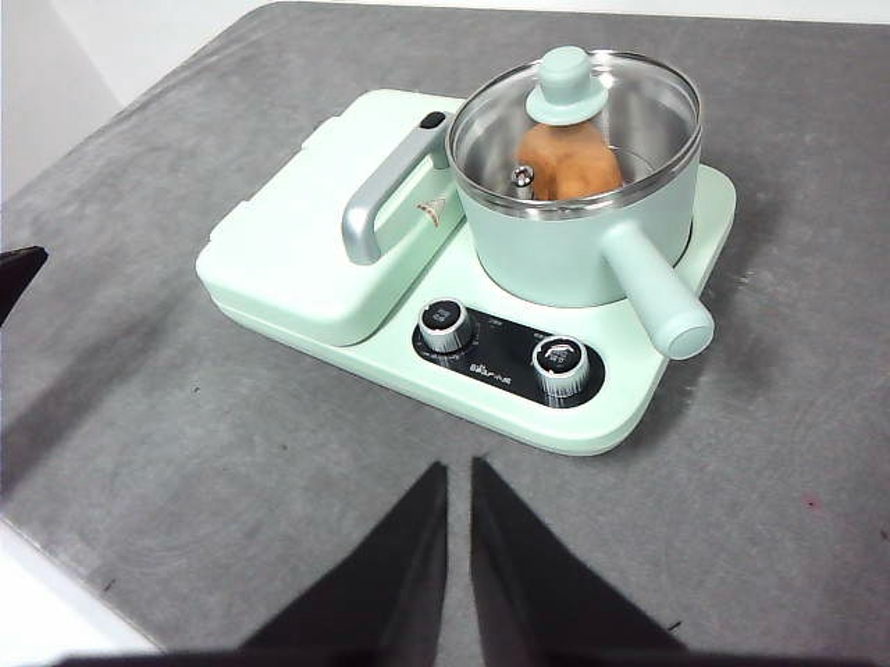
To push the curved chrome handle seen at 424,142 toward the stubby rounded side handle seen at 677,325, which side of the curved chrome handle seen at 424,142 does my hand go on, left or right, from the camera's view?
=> Left
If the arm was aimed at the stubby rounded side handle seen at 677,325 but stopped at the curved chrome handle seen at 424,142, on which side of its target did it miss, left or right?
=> Left
